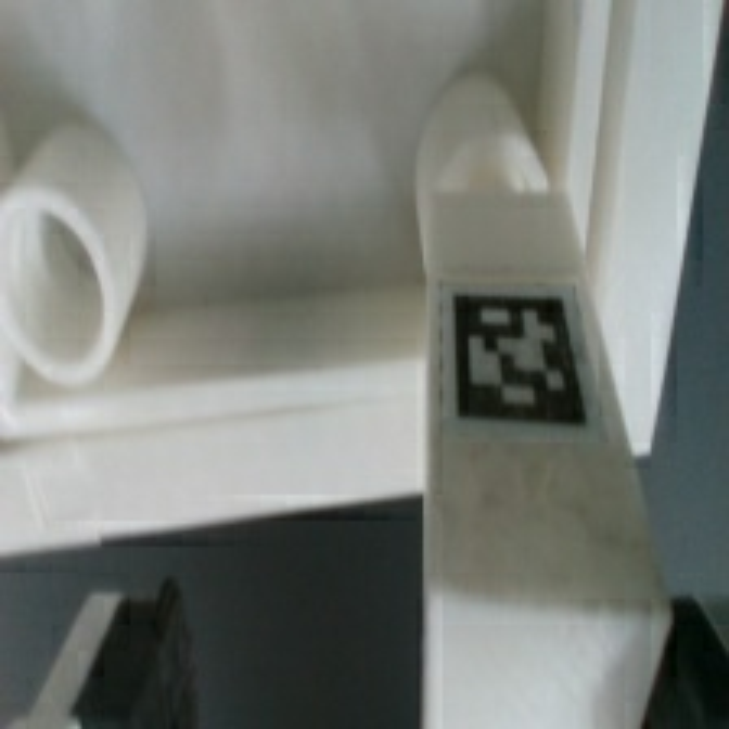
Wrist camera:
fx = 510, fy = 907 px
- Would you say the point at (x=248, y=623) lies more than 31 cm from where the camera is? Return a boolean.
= False
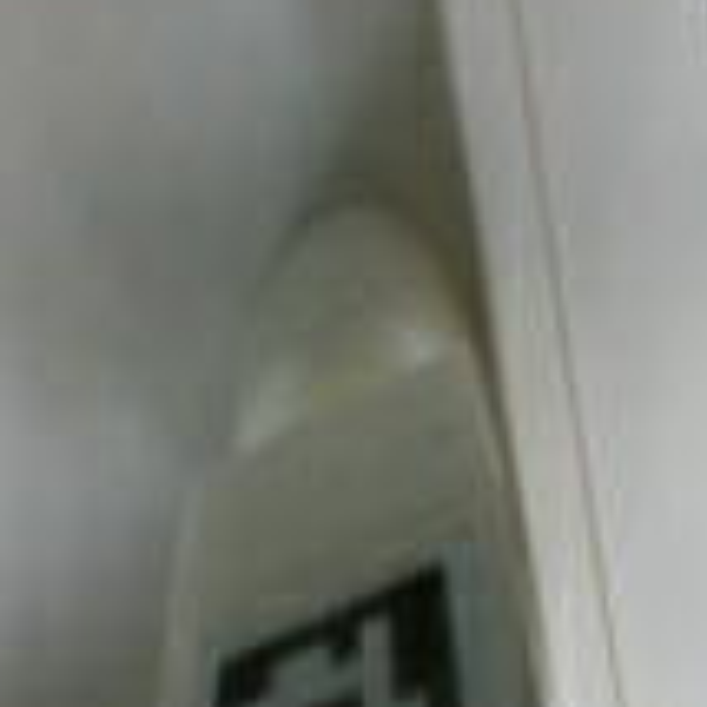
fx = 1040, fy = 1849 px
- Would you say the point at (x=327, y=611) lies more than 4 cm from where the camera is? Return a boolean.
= True
